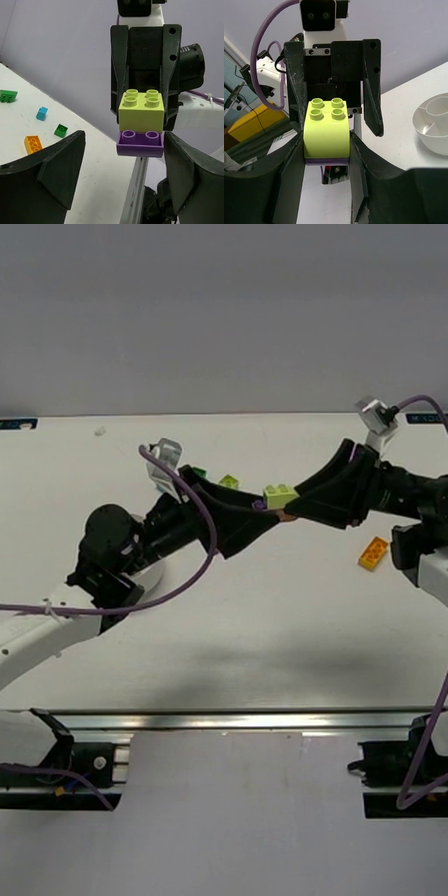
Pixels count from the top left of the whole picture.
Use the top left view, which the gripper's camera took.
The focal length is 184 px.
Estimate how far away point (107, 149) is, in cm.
67.7
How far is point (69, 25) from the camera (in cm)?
65.3
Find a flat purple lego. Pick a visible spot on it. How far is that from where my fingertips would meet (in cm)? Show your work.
Where the fingertips would meet: pixel (123, 134), depth ≈ 14.9 cm
Flat purple lego: pixel (140, 144), depth ≈ 12.8 cm
Forward = object depth - fingertip depth = 12.8 - 14.9 = -2.1 cm
Right of the fingertips ≈ 1.3 cm
Down from the fingertips ≈ 0.4 cm
Straight-line distance = sqrt(forward^2 + right^2 + down^2) = sqrt((-2.1)^2 + 1.3^2 + 0.4^2) = 2.5 cm
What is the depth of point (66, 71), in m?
0.721
